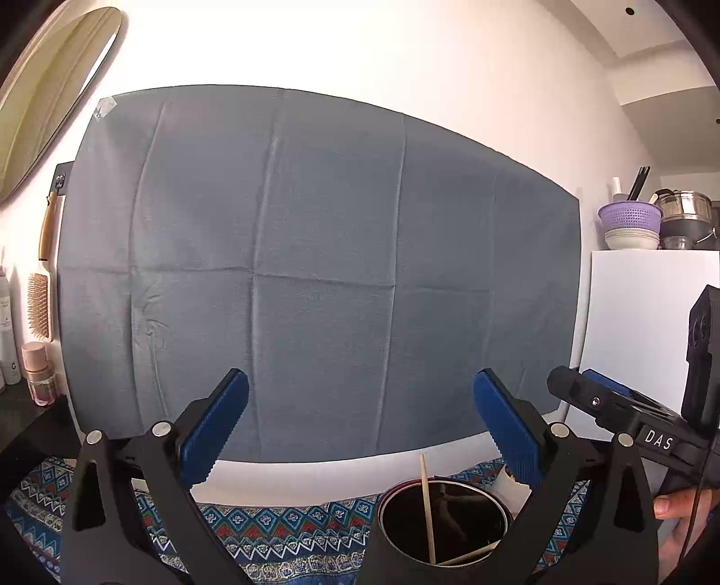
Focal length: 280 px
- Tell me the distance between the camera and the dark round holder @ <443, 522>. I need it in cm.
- about 17.9 cm
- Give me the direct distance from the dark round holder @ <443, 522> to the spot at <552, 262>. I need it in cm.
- about 60.6 cm
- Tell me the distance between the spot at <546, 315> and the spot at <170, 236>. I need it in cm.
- about 75.9 cm
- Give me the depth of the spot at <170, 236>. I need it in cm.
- about 31.8 cm
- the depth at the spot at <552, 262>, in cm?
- about 54.9 cm
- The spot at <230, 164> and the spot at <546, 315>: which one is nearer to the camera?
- the spot at <230, 164>
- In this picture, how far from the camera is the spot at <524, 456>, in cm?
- about 6.4 cm
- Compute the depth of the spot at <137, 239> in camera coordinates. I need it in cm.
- about 30.2 cm
